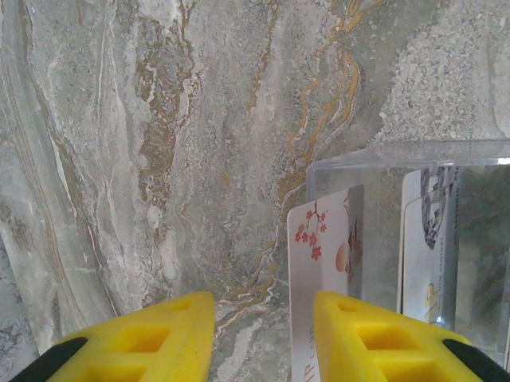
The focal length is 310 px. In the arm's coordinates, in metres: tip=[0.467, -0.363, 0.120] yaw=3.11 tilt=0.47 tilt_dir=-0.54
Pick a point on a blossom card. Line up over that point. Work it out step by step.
Blossom card: pixel (323, 255)
Spot straight below the gripper: (281, 284)
Error right in the picture: about 0.010 m
Error up in the picture: about 0.006 m
Picture right, in the arm's axes = (cos(yaw), sin(yaw)) = (cos(3.11), sin(3.11)) = (-1.000, 0.032)
Picture up, in the arm's axes = (-sin(yaw), cos(yaw)) = (-0.032, -1.000)
Move = error right * picture right + error up * picture up = 0.010 * (-1.000, 0.032) + 0.006 * (-0.032, -1.000) = (-0.010, -0.006) m
Target = tip + move = (0.467, -0.363) + (-0.010, -0.006) = (0.457, -0.369) m
Distance to move = sqrt((-0.010)^2 + (-0.006)^2) = 0.012 m
Lined up before the move (within 0.02 m)? 0.012 < 0.02, so yes
